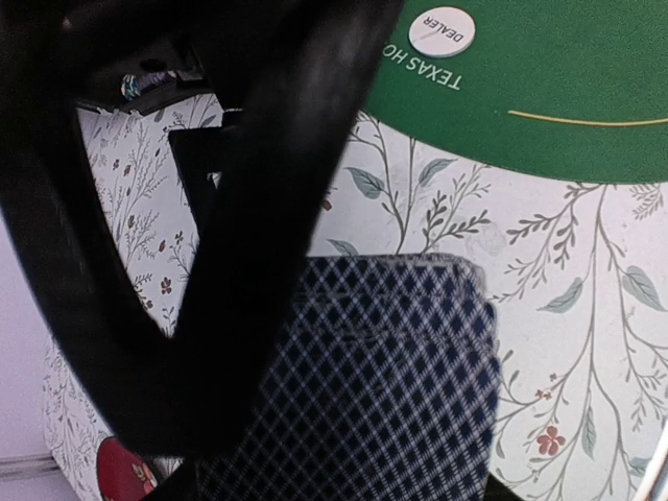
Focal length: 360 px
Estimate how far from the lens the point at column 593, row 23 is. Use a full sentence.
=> The camera sees the point at column 593, row 23 at a depth of 0.159 meters.
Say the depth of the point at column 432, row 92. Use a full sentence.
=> From the viewpoint of this photo, the point at column 432, row 92 is 0.207 meters away.
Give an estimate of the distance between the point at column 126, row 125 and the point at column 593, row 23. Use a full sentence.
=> The actual distance between the point at column 126, row 125 and the point at column 593, row 23 is close to 0.506 meters.
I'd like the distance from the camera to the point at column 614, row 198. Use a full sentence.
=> The image puts the point at column 614, row 198 at a depth of 0.149 meters.
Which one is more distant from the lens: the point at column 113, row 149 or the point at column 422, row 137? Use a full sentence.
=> Of the point at column 113, row 149 and the point at column 422, row 137, the camera is farther from the point at column 113, row 149.
